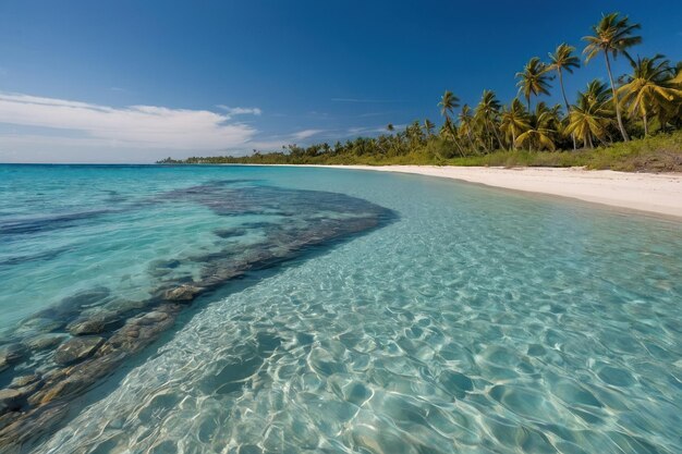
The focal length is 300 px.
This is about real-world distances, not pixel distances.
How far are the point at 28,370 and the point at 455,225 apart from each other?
10.2 meters

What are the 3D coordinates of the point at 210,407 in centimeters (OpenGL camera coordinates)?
(-120, -167, -276)

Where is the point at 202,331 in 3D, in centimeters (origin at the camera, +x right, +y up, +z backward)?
(-193, -145, -415)

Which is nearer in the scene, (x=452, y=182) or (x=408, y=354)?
(x=408, y=354)

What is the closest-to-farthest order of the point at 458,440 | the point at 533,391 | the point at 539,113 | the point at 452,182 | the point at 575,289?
the point at 458,440, the point at 533,391, the point at 575,289, the point at 452,182, the point at 539,113

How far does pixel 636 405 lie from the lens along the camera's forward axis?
269cm

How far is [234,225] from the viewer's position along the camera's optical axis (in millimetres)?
10820

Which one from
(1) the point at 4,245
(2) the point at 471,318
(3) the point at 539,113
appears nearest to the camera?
(2) the point at 471,318

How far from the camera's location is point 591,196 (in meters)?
15.6

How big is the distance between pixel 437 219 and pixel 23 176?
205 feet

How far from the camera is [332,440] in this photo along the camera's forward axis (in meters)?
2.43

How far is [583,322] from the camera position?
4.03 metres

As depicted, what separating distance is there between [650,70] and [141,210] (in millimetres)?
44826

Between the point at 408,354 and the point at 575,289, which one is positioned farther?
the point at 575,289

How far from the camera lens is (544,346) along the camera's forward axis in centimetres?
355

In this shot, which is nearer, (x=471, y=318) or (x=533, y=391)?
(x=533, y=391)

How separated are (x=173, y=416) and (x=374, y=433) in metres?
1.78

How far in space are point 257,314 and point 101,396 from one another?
1959 millimetres

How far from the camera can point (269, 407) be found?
2768mm

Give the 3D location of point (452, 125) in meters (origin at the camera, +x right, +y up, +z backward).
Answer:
(21.53, 19.53, -57.62)

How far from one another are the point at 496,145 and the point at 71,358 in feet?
225

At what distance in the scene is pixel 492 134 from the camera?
55.7m

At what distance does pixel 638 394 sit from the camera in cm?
281
